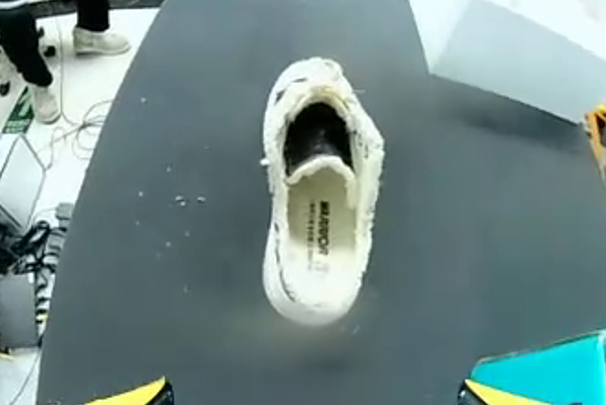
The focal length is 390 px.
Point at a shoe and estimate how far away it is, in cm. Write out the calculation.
Location: (324, 147)
Opposite edges: (271, 192), (378, 192)
Span in the image = 378 - 271 = 107 px
Physical span ~ 7.7 cm
Depth = focal length * physical span / span in the image = 390 * 7.7 / 107 = 28.1 cm
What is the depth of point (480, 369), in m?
0.314
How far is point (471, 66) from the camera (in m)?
0.454
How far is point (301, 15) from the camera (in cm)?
46.8
